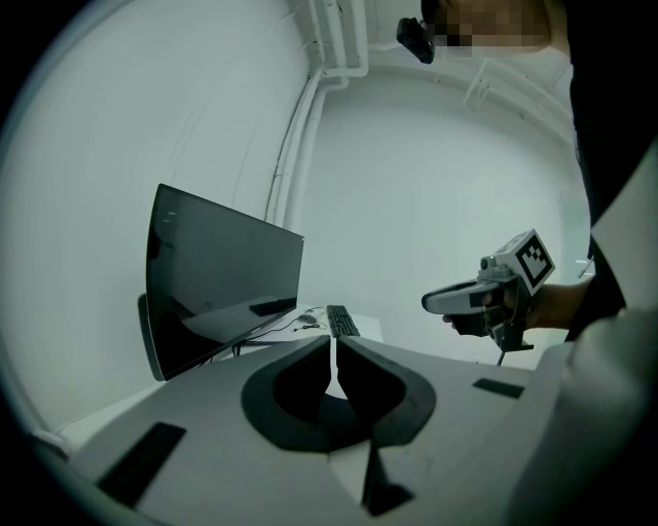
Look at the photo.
What distance separates the spot at pixel <198, 255> from the camera? Roughly is fine. Answer: about 10 in
Distance between the spot at pixel <423, 130> and the spot at pixel <321, 256> please
Roughly is fine. Answer: about 56 in
Which one is farther, camera-wise: the spot at pixel <277, 242> or the spot at pixel <321, 256>? Answer: the spot at pixel <321, 256>
Between the spot at pixel <390, 298> and the spot at pixel <230, 340>, which is nearer the lens? Answer: the spot at pixel <230, 340>
Can you tell how far the spot at pixel <361, 317> is from the camera? Roughly is fine. Answer: about 41 in
